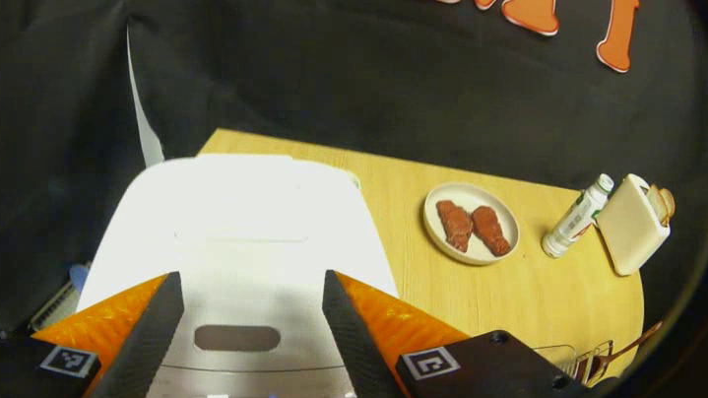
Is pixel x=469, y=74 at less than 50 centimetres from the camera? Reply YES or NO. NO
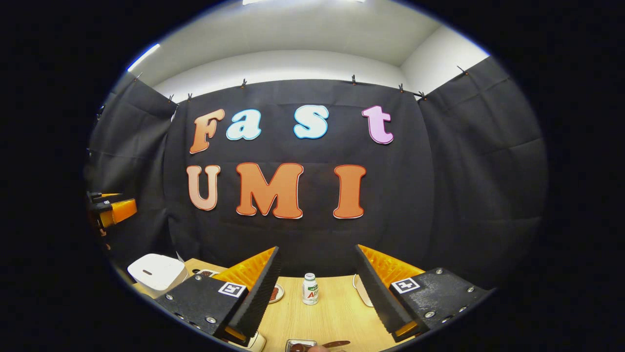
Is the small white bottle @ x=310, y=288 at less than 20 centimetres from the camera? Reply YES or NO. NO
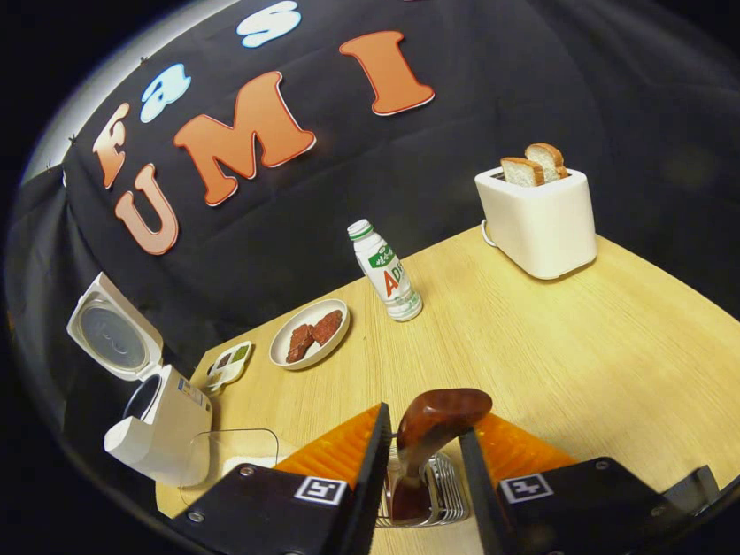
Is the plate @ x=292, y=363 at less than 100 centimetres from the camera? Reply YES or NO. YES
